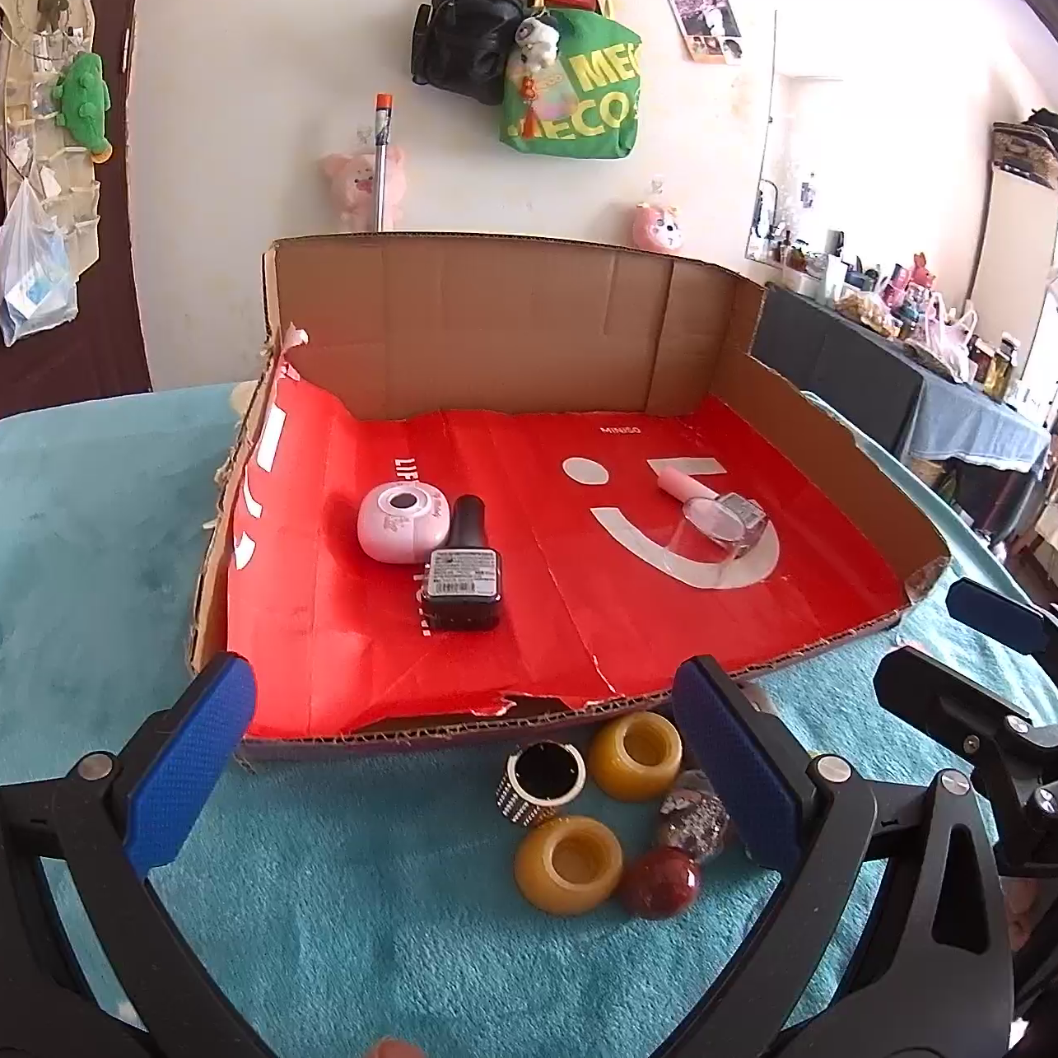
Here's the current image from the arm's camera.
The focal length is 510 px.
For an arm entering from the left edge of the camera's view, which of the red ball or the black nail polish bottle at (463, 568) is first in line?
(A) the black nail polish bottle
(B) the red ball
A
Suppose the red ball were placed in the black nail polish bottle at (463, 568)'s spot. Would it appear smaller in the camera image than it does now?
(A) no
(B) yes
B
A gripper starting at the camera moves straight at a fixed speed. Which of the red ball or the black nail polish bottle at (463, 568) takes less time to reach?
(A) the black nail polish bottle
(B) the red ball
B
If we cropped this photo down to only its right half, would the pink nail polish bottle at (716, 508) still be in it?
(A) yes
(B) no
A
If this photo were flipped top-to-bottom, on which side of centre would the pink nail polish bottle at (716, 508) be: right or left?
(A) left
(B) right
B
